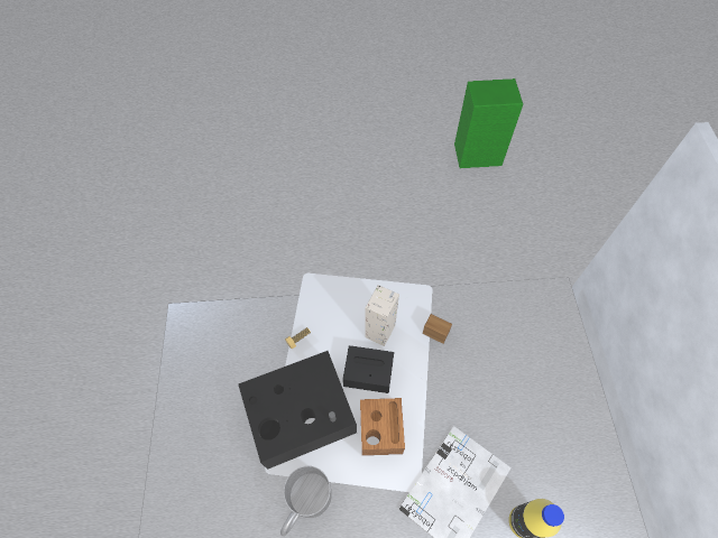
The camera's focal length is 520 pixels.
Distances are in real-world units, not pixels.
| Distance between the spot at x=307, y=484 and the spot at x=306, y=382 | 186 mm |
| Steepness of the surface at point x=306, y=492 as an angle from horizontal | 0° |
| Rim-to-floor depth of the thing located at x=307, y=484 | 70 mm |
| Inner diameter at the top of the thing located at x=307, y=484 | 78 mm |
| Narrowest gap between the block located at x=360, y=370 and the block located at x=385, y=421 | 27 mm |
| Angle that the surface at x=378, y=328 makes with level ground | 90° |
